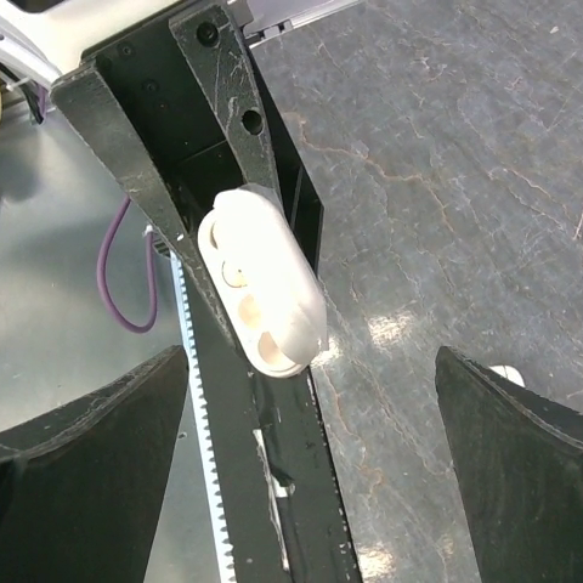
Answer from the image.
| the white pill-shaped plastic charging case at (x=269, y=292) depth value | 5.9 inches |
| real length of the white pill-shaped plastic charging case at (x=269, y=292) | 2.6 inches |
